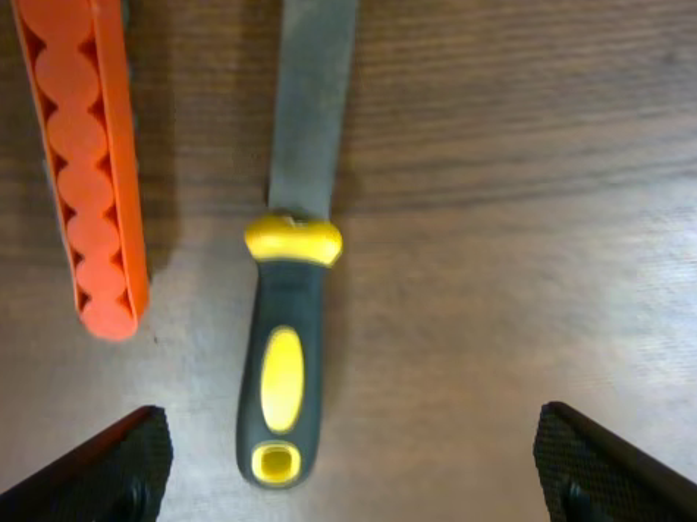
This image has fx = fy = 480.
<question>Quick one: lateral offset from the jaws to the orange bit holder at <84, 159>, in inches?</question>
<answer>left 2.4 inches</answer>
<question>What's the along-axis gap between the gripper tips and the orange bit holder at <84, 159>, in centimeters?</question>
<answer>about 3.7 centimeters</answer>
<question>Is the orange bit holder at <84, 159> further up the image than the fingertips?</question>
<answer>yes</answer>
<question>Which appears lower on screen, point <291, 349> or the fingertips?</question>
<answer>the fingertips</answer>
